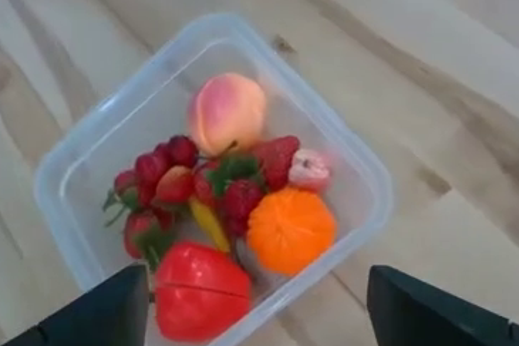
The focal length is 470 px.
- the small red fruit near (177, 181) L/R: left
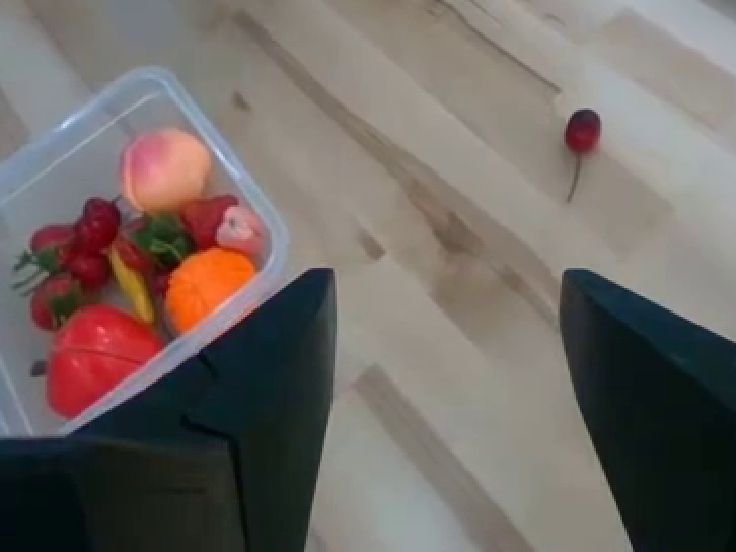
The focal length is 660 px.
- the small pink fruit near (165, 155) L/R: left
